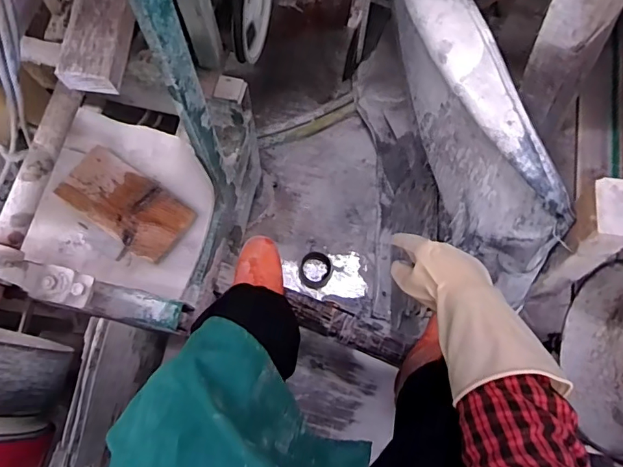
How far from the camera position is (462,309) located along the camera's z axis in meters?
0.447

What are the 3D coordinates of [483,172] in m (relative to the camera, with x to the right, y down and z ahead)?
(0.311, -0.111, 0.845)

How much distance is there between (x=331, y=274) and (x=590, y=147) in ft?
2.121

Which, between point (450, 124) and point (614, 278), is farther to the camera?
point (450, 124)

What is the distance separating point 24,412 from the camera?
1.780ft

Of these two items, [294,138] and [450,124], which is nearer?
[450,124]

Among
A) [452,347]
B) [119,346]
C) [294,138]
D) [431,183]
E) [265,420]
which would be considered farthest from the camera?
[294,138]

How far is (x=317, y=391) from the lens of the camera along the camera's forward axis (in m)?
1.161

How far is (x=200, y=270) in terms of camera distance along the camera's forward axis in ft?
2.799

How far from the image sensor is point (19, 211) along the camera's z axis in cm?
63.6

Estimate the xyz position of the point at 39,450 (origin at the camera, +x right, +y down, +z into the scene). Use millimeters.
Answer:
(-343, 274, 592)

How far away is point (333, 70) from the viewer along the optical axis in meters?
1.423

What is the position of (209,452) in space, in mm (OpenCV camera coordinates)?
(-101, 217, 466)

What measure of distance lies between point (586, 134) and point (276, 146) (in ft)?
2.489

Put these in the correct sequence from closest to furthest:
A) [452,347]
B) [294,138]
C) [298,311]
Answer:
[452,347] < [298,311] < [294,138]

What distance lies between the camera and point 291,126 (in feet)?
4.359

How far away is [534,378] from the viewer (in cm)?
40.0

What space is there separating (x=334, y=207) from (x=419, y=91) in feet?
1.465

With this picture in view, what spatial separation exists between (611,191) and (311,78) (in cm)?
100.8

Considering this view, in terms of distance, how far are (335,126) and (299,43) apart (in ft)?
0.947

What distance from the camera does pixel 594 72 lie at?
93.4 centimetres

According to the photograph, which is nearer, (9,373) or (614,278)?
(9,373)

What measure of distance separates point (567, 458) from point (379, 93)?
1.098 metres
